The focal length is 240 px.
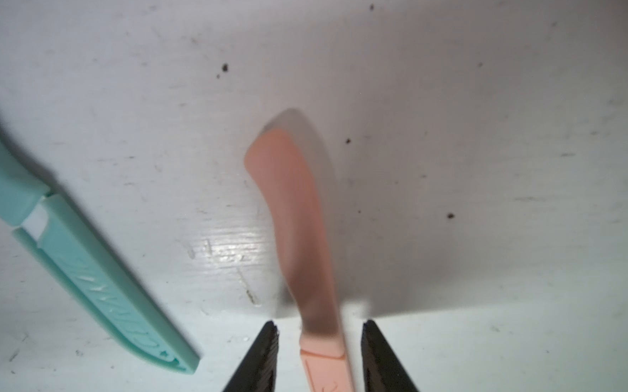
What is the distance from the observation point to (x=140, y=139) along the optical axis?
0.078 meters

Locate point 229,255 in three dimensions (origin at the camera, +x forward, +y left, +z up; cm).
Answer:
(9.4, 3.3, -2.2)

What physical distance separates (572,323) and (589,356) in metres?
0.024

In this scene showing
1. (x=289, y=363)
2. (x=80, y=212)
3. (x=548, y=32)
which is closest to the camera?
(x=548, y=32)

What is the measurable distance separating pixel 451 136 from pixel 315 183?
47 millimetres

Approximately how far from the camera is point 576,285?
96mm

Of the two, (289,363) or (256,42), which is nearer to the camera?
(256,42)

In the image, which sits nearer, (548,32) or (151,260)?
(548,32)

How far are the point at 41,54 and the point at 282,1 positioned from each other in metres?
0.071

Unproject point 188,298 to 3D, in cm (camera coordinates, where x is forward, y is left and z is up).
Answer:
(10.1, 5.3, -4.1)

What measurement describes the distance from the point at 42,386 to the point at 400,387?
0.172 meters

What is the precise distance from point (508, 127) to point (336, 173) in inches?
2.22

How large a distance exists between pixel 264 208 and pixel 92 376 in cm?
12.3

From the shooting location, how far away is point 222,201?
0.085 meters

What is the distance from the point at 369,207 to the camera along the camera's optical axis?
0.283 ft

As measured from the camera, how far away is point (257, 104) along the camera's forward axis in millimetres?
74

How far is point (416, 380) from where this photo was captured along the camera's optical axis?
11.6 centimetres

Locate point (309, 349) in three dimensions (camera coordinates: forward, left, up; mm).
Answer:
(103, 2, -62)

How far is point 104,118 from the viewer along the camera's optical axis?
75 millimetres

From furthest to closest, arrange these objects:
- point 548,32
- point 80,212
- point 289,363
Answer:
point 289,363, point 80,212, point 548,32

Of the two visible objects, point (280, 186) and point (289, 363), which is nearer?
point (280, 186)

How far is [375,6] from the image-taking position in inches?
2.59

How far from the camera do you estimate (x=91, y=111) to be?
0.245 ft
